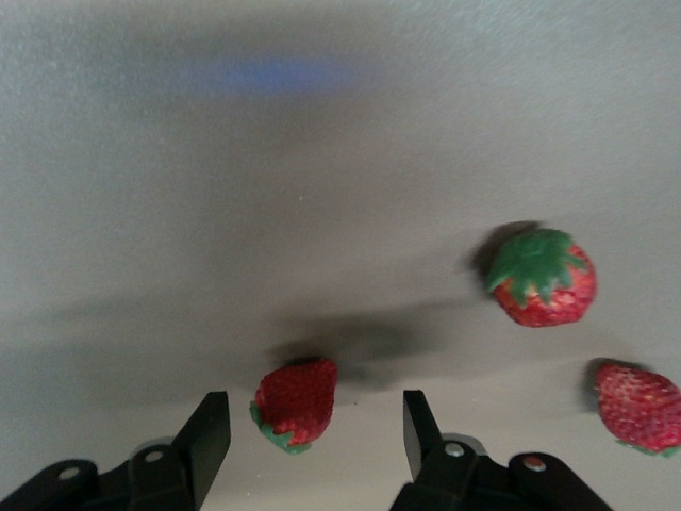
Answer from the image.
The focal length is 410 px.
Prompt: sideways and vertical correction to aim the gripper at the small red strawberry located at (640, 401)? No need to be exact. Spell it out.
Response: right by thirteen centimetres, up by zero centimetres

